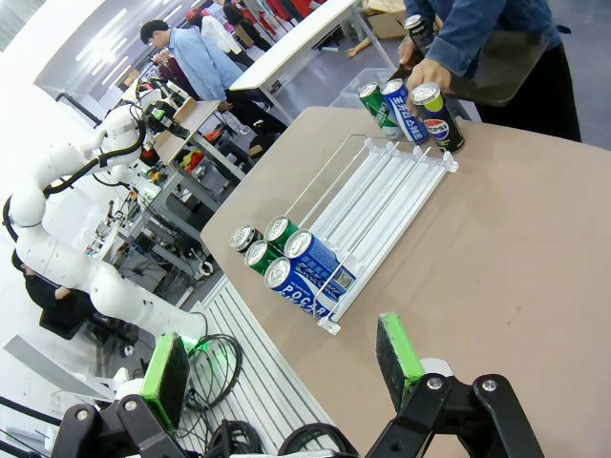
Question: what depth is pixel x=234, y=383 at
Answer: 85.4 cm

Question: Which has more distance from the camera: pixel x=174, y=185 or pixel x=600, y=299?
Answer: Pixel x=174, y=185

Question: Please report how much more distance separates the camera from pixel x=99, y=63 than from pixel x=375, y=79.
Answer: 160.6 cm

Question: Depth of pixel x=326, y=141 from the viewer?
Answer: 94.4 cm

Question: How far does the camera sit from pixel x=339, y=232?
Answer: 69.1 cm

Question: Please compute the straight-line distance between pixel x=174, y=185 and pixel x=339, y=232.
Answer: 211.0 cm

